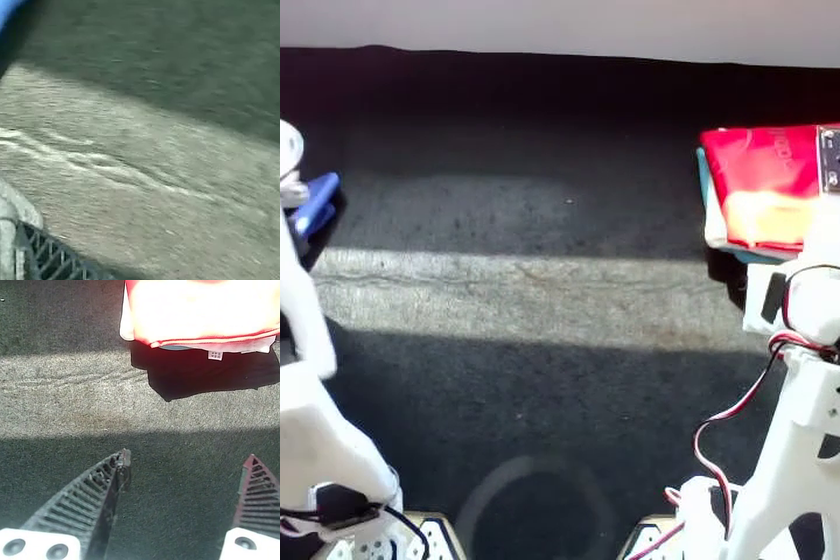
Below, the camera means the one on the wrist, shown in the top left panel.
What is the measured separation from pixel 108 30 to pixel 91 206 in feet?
0.27

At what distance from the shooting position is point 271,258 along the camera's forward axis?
0.27m

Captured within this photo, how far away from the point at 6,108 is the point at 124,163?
0.204 feet

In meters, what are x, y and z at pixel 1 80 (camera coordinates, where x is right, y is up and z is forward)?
(-0.063, 0.028, 0.232)

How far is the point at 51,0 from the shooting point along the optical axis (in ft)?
0.76

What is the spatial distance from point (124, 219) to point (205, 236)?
4.1 cm

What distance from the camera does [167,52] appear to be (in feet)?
0.80

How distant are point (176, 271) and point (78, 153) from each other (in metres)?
0.08

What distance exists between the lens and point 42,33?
232 millimetres

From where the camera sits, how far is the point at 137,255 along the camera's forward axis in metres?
0.26

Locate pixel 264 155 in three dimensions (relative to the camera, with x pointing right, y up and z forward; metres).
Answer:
(0.058, -0.008, 0.259)

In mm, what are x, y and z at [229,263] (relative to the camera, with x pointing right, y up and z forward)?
(44, -61, 265)

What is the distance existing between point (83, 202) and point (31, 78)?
64 mm

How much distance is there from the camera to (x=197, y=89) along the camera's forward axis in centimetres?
24.9

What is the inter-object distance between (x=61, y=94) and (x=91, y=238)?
0.235 feet

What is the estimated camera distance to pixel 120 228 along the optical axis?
9.94 inches

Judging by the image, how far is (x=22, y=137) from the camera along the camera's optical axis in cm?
24.0

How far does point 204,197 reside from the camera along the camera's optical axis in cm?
25.7
